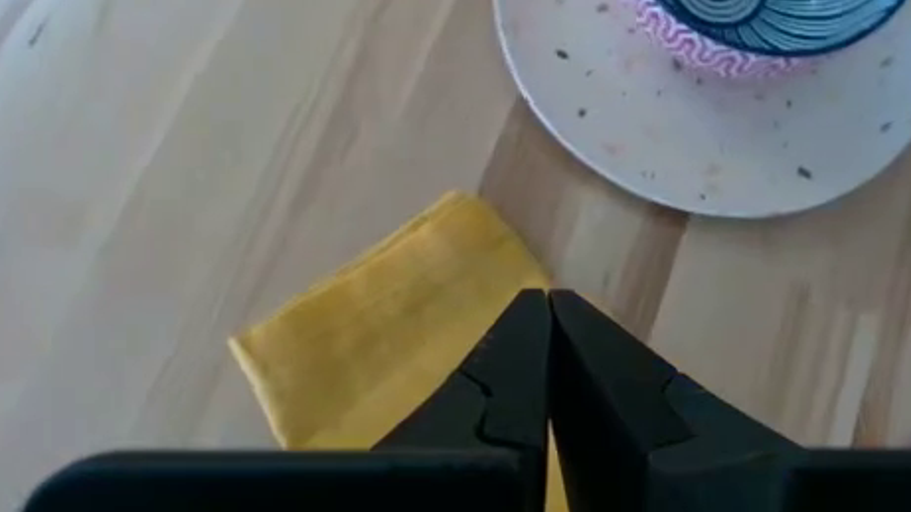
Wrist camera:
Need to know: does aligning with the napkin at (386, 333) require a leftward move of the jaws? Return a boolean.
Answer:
true
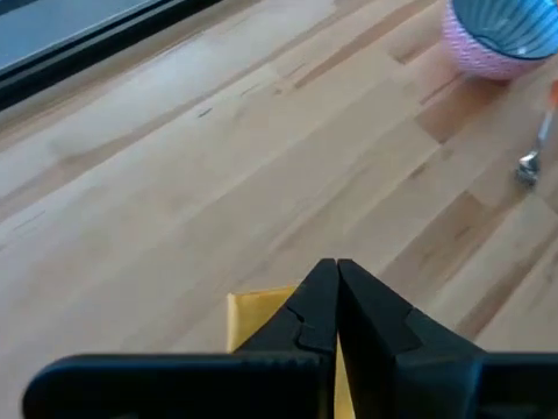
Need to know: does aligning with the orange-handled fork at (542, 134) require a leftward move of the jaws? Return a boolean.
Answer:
false
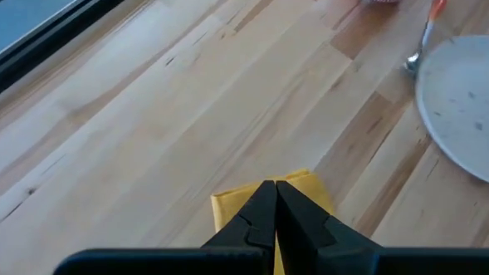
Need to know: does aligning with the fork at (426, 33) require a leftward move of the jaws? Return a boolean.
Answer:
false
